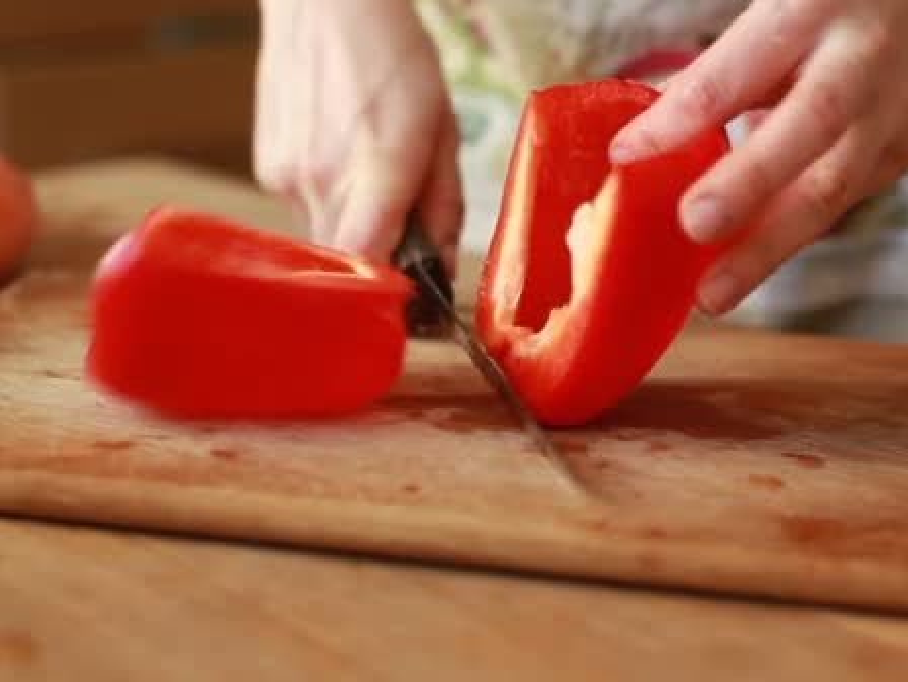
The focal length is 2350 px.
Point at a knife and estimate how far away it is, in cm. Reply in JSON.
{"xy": [449, 323], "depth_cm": 68.3}
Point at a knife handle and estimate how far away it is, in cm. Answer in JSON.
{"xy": [435, 270], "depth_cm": 69.0}
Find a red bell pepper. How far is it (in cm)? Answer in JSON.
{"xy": [590, 252], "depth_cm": 61.3}
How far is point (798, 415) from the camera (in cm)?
65.1
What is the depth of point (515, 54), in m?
0.78
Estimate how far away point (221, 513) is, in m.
0.57
